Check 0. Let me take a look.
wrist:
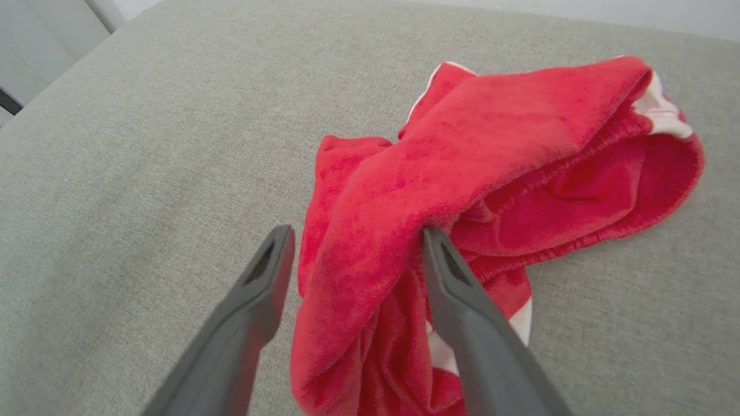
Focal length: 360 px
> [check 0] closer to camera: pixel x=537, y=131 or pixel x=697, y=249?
Pixel x=537, y=131.
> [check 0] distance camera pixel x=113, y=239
233 mm.
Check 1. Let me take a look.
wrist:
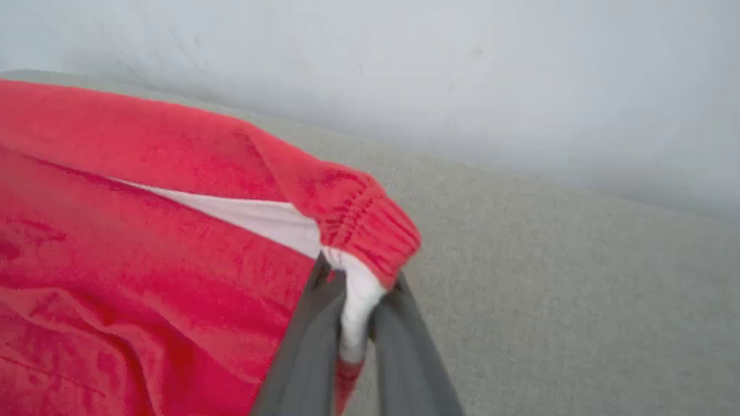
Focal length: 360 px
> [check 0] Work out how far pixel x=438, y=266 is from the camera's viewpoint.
91 mm.
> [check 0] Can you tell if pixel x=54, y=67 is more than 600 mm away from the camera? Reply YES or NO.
YES.
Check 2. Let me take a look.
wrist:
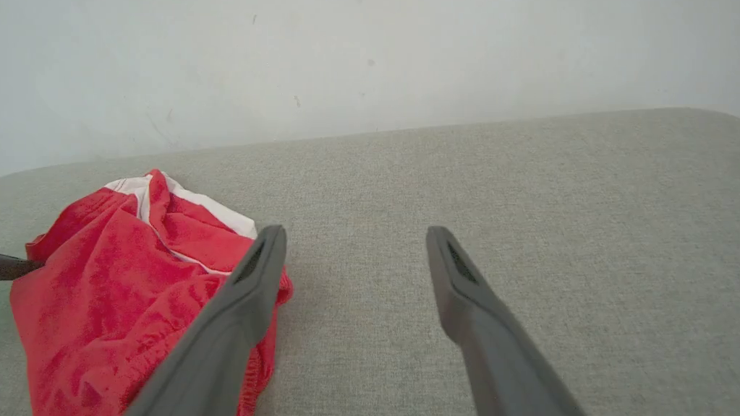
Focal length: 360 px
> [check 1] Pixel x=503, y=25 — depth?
318 mm.
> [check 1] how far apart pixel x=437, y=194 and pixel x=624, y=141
251 mm.
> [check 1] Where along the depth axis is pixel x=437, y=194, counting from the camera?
313 mm.
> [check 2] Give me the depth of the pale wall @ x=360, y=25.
476 mm.
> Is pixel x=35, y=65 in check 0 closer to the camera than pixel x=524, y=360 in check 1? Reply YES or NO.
NO.
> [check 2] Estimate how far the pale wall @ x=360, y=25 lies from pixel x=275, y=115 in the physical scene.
200 mm.
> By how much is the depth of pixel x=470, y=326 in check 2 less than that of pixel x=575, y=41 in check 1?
237 mm.
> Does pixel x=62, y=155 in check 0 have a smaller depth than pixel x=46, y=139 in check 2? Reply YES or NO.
YES.
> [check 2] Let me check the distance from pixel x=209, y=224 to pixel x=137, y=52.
393 mm.
